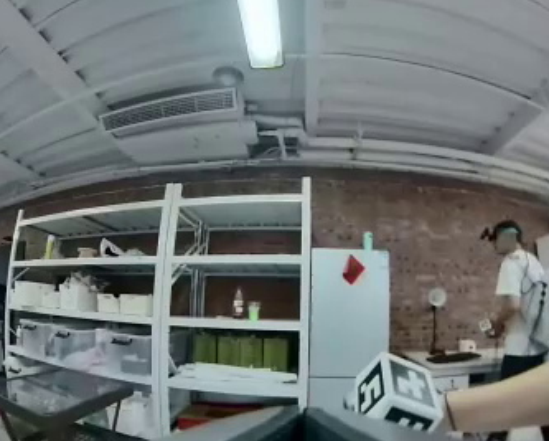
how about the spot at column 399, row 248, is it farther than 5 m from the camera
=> nope
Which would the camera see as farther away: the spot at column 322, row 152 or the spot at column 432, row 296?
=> the spot at column 322, row 152
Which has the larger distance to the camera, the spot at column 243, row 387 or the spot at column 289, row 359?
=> the spot at column 289, row 359
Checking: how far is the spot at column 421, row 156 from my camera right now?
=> 2.22 m
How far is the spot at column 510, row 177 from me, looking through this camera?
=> 2.15 m
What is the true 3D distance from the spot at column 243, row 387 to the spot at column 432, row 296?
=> 1.76 m
